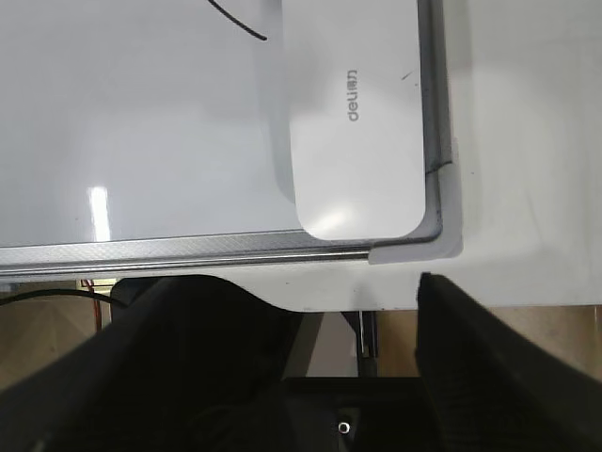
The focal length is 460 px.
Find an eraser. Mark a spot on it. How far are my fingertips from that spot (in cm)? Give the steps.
Where the fingertips would meet: at (298, 305), depth ≈ 12.1 cm
Eraser: at (362, 121), depth ≈ 20.6 cm
Forward = object depth - fingertip depth = 20.6 - 12.1 = 8.5 cm
Right of the fingertips ≈ 2.8 cm
Down from the fingertips ≈ -6.4 cm
Straight-line distance = √(forward² + right² + down²) = √(8.5² + 2.8² + (-6.4)²) = 11.0 cm
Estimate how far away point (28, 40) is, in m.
0.265
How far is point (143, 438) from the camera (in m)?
0.093
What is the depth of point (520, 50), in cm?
23.3
